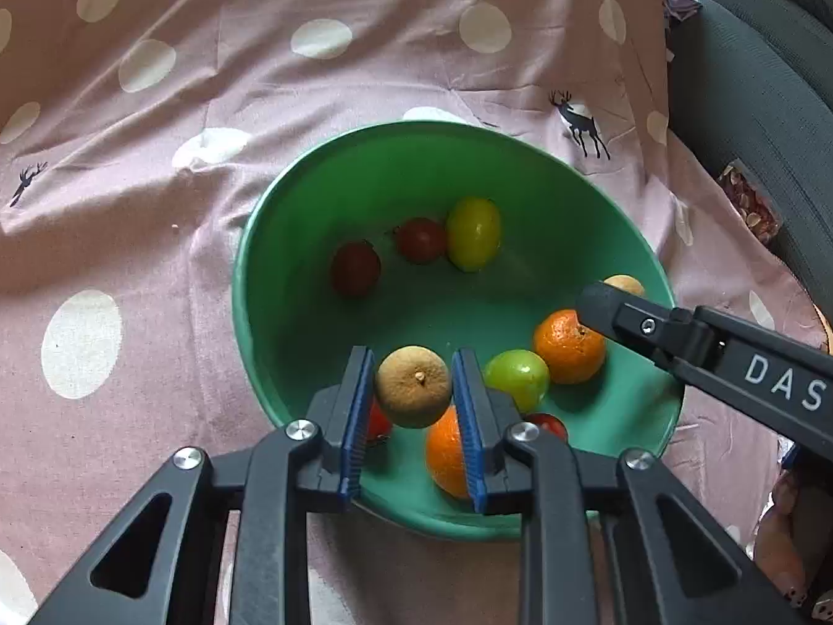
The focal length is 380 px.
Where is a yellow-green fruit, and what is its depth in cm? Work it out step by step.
Location: (473, 232)
Edges: (473, 197), (473, 272)
Span in the image = 272 - 197 = 75 px
Physical span: about 4.6 cm
Depth = focal length * physical span / span in the image = 380 * 4.6 / 75 = 23.3 cm
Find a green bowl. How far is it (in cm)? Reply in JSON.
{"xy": [317, 182], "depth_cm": 17.6}
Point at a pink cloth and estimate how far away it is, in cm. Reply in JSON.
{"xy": [107, 244], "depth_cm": 18.2}
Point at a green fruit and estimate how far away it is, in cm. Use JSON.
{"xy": [516, 378], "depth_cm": 16.4}
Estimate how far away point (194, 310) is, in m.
0.167
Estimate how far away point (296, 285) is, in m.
0.189
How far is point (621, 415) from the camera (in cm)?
16.3
